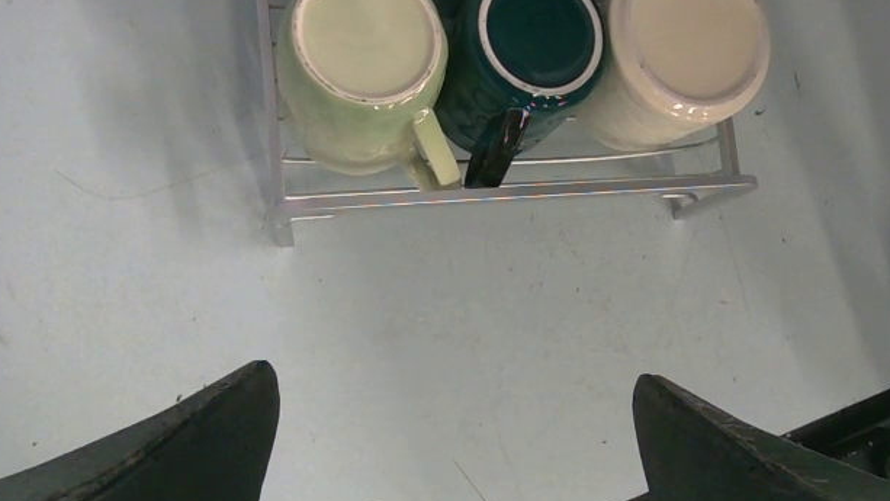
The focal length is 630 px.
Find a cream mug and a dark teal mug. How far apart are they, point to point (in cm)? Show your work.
Cream mug: at (362, 38), depth ≈ 29.9 cm
Dark teal mug: at (529, 34), depth ≈ 32.4 cm
Offset across the image ≈ 8.4 cm
Depth offset = 32.4 - 29.9 = 2.5 cm
Straight-line distance = √(offset across the image² + depth offset²) = √(8.4² + 2.5²) = 8.8 cm
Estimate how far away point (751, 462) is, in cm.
9.0
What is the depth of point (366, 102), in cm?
29.5
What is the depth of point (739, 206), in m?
0.495
